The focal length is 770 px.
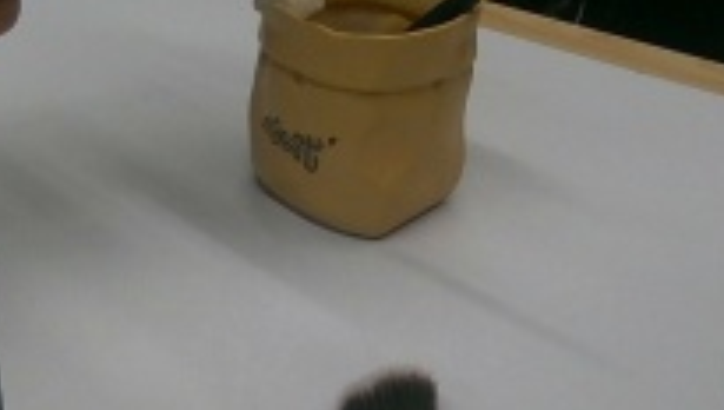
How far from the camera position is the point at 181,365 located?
22.6cm

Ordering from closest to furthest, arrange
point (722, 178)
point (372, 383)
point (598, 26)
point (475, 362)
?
point (372, 383) → point (475, 362) → point (722, 178) → point (598, 26)

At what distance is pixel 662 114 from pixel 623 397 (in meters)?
0.199

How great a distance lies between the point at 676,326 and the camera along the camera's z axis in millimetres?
252

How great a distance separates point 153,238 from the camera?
0.921 feet

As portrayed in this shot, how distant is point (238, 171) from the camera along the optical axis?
1.068ft

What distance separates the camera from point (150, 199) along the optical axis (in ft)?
0.992

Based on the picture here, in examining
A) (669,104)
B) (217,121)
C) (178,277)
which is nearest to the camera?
(178,277)

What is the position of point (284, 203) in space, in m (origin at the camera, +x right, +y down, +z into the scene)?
(-0.031, 0.000, 0.304)

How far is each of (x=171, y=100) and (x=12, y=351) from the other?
0.182 meters

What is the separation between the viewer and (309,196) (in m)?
0.282

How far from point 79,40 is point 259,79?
20.9 centimetres

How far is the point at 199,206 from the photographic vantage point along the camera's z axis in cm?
30.1

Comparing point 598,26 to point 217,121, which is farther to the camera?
point 598,26

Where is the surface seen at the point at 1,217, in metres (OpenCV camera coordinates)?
(-0.140, 0.005, 0.287)

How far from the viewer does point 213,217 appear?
0.967 feet

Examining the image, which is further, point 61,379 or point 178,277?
point 178,277

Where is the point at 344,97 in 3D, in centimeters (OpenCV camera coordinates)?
(-0.7, -3.5, 25.7)

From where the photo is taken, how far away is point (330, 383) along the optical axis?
22.2cm

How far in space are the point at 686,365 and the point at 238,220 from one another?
16.2 cm

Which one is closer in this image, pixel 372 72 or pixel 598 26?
pixel 372 72

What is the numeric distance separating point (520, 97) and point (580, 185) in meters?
0.085

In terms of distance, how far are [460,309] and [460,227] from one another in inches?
1.89
